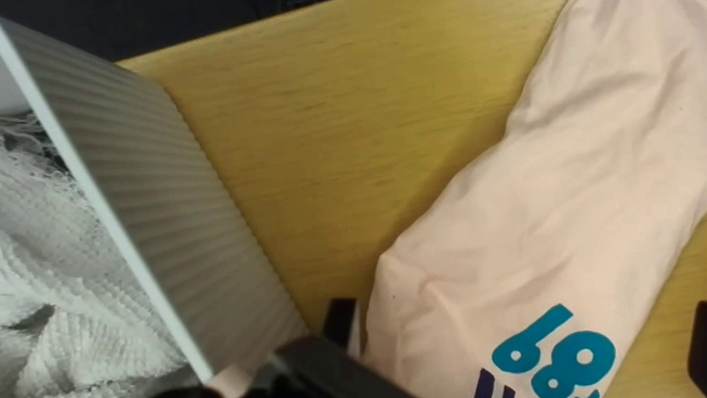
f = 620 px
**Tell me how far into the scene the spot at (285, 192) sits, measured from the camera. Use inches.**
The spot at (285, 192) is at a depth of 14.5 inches.

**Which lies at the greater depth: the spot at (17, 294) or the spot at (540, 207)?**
Of the spot at (17, 294) and the spot at (540, 207), the one with the larger depth is the spot at (540, 207).

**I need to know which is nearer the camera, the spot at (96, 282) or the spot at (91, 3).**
The nearer to the camera, of the spot at (96, 282) and the spot at (91, 3), is the spot at (96, 282).

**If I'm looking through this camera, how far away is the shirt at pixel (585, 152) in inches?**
Relative to the camera, the shirt at pixel (585, 152) sits at a depth of 12.6 inches.

